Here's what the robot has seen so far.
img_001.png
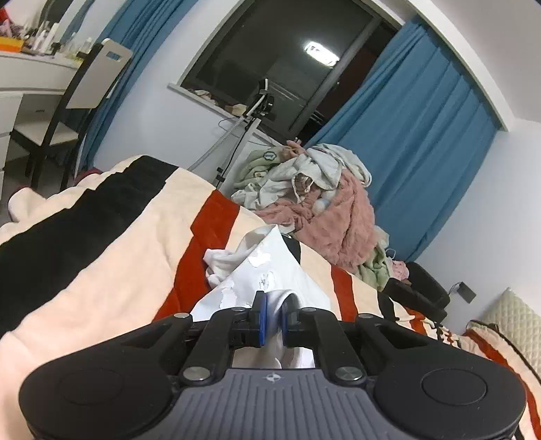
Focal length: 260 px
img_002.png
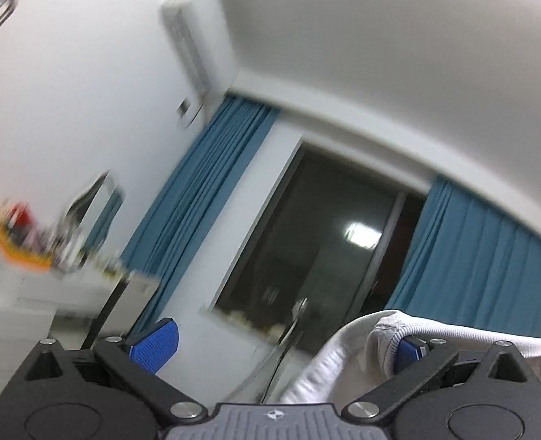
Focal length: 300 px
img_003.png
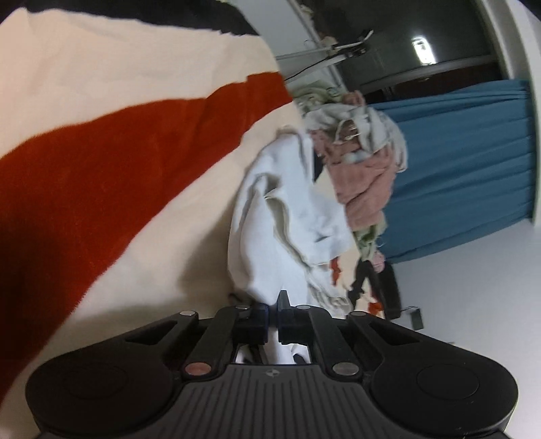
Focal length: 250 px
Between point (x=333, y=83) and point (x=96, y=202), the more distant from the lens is point (x=333, y=83).
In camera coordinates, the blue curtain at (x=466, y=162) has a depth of one hundred forty-seven centimetres.
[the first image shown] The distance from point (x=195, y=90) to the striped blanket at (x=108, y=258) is one hundred sixty-five centimetres.
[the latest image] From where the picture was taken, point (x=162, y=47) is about sixteen centimetres away.
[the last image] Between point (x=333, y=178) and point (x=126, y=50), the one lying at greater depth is point (x=333, y=178).
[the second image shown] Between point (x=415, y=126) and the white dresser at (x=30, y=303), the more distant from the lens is point (x=415, y=126).
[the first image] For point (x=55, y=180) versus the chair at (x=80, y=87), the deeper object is point (x=55, y=180).
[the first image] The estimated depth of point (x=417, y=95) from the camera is one hundred fifty-eight centimetres.
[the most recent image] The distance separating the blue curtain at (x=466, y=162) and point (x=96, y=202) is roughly two hundred sixteen centimetres.
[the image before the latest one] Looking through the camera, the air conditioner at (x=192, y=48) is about one hundred fifty-eight centimetres away.
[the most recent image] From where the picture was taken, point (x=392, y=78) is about one hundred forty centimetres away.
